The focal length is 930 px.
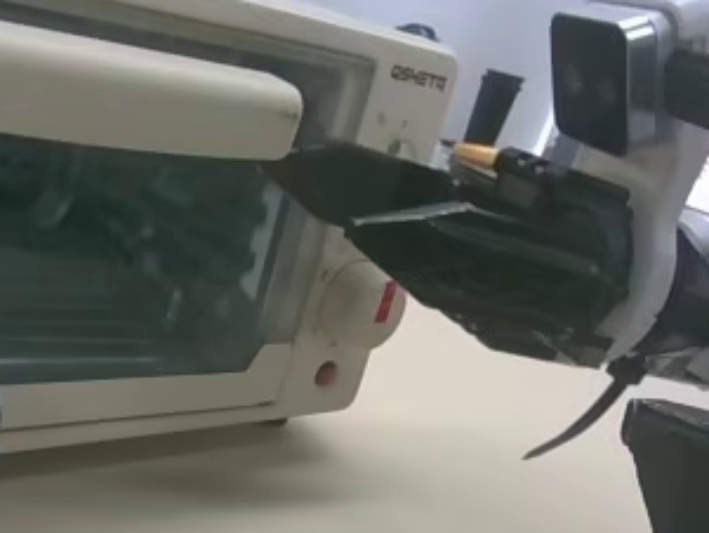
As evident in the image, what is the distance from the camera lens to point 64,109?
0.824ft

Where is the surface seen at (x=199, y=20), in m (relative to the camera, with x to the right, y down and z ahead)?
(-0.051, -0.079, 0.306)

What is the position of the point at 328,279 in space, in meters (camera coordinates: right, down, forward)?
(-0.011, 0.006, 0.370)

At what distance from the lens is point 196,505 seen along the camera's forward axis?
332 mm

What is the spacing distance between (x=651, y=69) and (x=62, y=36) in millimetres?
168

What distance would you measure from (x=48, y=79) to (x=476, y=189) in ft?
0.466

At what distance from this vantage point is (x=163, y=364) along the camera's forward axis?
35.1 centimetres

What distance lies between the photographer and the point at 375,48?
0.360 meters

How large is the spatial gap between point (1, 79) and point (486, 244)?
0.495 feet

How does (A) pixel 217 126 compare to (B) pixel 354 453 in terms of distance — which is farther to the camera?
(B) pixel 354 453

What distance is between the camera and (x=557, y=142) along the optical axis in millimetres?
328

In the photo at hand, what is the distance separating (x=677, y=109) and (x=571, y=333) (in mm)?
74

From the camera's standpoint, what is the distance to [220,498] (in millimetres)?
341

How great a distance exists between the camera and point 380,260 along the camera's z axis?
31.7 cm

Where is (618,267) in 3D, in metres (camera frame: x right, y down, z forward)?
(0.081, 0.001, 0.299)

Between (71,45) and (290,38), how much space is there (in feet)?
0.327

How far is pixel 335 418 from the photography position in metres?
0.443

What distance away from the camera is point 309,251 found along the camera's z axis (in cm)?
36.1

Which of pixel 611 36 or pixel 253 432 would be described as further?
pixel 253 432
